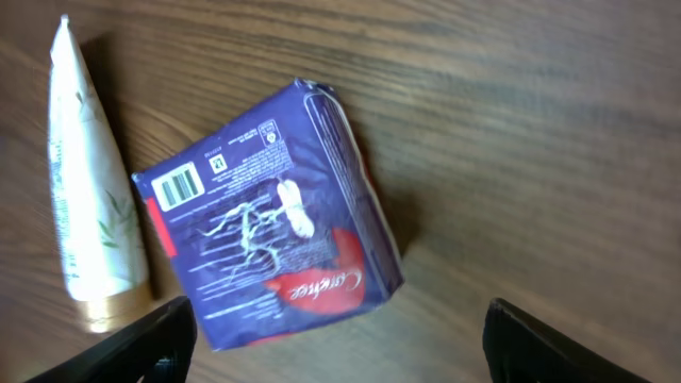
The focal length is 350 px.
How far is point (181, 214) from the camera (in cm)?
19.4
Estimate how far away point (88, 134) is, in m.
0.23
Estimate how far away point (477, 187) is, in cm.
20.1
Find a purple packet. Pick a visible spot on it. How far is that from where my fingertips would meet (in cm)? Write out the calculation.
Where the fingertips would meet: pixel (336, 316), depth: about 9.5 cm
Purple packet: pixel (272, 229), depth: about 17.5 cm
Ahead = object depth - fingertip depth = 17.5 - 9.5 = 8.0 cm
Right of the fingertips: about -3.2 cm
Down from the fingertips: about -1.5 cm
Total distance = sqrt(ahead^2 + right^2 + down^2) = sqrt(8.0^2 + (-3.2)^2 + (-1.5)^2) = 8.7 cm
